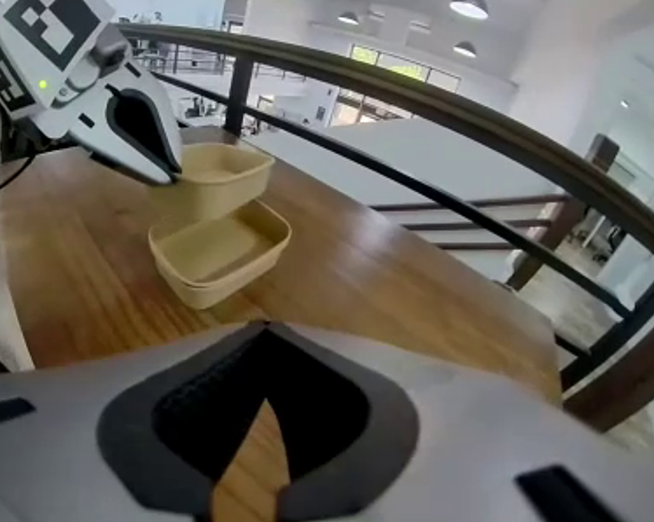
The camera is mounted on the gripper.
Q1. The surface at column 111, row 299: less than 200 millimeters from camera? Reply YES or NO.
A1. NO

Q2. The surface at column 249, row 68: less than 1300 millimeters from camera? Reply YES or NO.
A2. YES

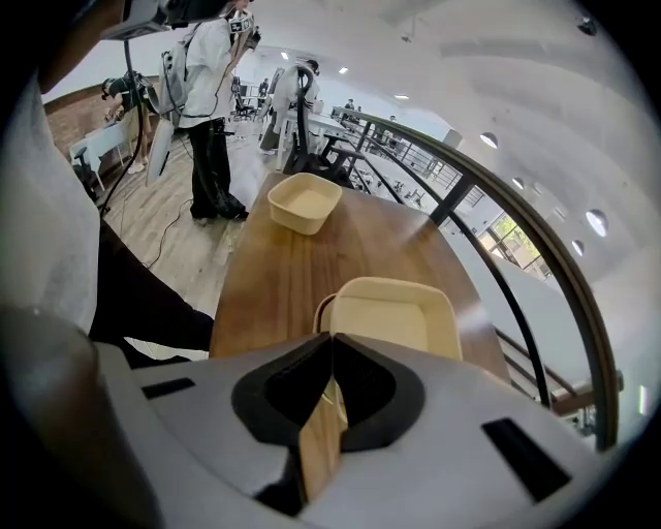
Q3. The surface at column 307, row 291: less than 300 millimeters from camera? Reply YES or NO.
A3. YES

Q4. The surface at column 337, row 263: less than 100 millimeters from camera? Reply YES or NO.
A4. NO

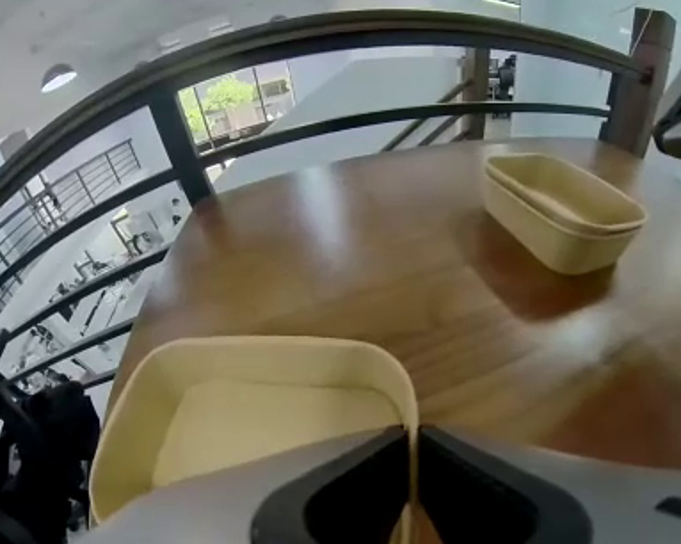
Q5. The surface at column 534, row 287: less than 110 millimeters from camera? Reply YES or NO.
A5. NO

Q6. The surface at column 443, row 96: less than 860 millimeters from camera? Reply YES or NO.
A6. NO

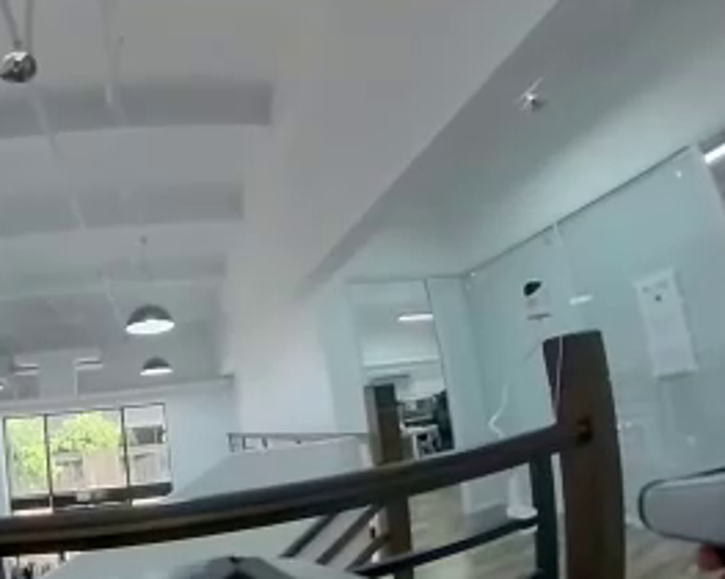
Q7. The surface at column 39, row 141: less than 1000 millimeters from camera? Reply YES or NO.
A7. NO

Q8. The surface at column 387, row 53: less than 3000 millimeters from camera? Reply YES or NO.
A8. YES

